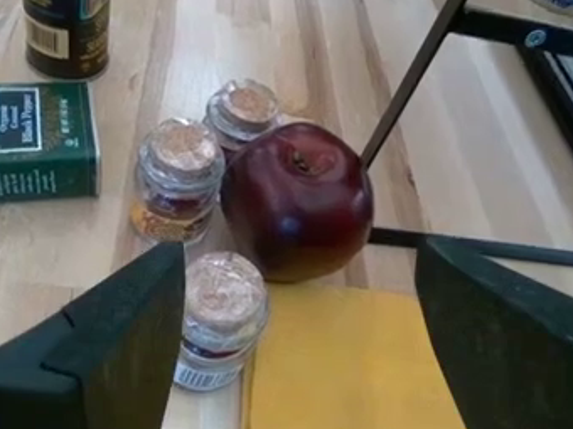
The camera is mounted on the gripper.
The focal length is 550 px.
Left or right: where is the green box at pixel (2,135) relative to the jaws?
left
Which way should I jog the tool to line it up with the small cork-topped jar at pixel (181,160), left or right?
left
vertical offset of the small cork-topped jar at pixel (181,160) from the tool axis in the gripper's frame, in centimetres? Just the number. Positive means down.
2.1
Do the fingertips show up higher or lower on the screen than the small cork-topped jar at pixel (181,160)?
lower
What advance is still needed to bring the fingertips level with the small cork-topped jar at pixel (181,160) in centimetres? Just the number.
12.7
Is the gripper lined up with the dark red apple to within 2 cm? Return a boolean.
false
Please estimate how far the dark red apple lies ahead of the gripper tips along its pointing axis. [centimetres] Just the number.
11.0
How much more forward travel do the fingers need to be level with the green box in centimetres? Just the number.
14.8
